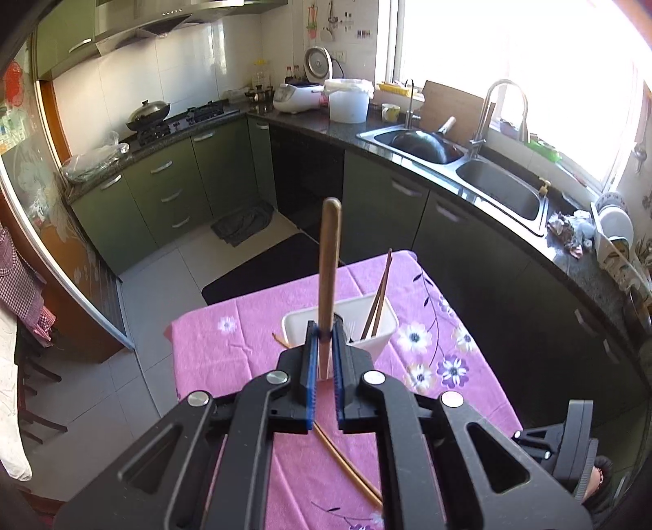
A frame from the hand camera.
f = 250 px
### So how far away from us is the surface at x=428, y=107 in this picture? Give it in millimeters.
Estimated at 1001 millimeters.

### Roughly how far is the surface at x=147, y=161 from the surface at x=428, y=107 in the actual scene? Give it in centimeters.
Close to 158.6 centimeters.

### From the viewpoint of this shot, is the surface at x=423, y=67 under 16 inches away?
no

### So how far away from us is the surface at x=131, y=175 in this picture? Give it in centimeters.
108.4 centimeters, roughly.

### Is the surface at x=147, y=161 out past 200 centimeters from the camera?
no

